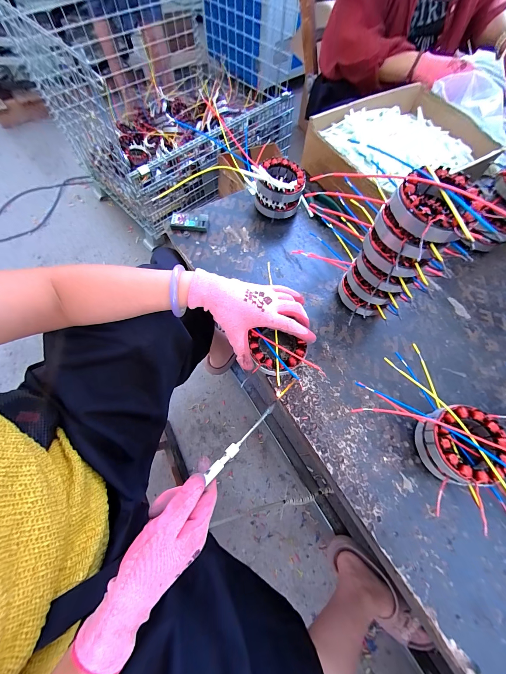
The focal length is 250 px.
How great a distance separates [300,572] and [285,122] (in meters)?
1.66

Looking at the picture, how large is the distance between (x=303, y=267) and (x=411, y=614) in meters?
0.73

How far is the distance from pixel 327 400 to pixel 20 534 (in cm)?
36.2

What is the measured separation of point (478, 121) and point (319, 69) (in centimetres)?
59.5

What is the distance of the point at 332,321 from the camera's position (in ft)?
1.38

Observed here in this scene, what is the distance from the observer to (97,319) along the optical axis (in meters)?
0.34

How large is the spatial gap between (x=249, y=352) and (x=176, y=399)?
0.64 metres

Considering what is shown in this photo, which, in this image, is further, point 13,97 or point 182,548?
point 13,97

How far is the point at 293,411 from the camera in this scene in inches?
14.15

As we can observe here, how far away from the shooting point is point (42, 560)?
25.3 cm

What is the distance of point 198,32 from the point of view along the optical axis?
1.24 m

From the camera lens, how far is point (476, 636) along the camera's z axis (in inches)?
10.80

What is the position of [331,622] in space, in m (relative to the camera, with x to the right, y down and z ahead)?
(0.136, 0.495, 0.440)

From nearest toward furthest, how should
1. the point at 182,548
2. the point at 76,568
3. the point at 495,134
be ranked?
1. the point at 182,548
2. the point at 76,568
3. the point at 495,134

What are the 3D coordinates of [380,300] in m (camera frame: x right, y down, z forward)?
(0.191, -0.055, 0.380)

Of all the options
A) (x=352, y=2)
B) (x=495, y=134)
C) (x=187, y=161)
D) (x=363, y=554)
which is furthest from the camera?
(x=187, y=161)

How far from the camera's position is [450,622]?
27.8 cm

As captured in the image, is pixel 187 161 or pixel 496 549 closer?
pixel 496 549

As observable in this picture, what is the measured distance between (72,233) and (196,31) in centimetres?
112.7

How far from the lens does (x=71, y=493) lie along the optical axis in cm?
31.0

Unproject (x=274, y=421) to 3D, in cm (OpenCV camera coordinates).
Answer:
(6.3, 24.6, 74.1)

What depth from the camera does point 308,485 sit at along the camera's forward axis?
66.9 centimetres

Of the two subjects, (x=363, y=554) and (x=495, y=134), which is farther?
(x=363, y=554)
